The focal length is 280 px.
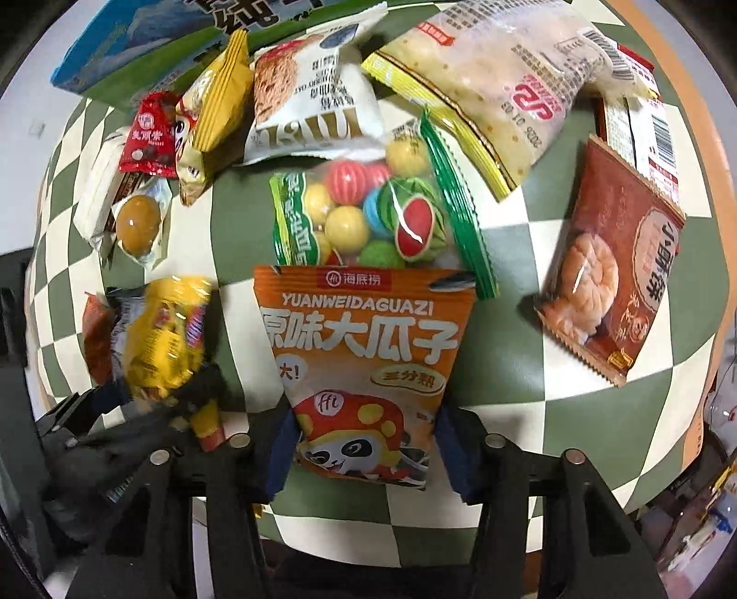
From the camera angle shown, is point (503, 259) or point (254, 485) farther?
point (503, 259)

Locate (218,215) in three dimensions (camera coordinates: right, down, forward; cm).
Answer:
(-8.9, -5.8, 14.6)

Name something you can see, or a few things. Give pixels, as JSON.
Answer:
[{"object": "orange sunflower-seed bag", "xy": [368, 363]}]

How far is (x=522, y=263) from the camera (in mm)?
107

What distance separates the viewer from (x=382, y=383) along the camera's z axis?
8.5 centimetres

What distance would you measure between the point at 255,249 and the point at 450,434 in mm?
126

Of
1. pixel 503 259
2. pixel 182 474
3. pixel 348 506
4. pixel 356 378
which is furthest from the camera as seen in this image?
pixel 348 506

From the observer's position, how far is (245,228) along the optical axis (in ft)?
0.47

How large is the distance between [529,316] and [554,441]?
6.7 centimetres

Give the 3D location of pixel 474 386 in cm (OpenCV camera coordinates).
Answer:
(4.7, 3.3, 11.6)

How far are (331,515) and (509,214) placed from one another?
0.19 m

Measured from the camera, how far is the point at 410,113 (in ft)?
0.37

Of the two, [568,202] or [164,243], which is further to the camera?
[164,243]

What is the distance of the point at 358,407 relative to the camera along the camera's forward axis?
0.09 m

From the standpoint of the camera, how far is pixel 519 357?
0.362 ft

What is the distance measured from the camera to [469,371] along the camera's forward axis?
0.12 metres

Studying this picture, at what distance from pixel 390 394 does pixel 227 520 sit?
60 millimetres

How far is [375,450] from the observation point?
9.6 centimetres
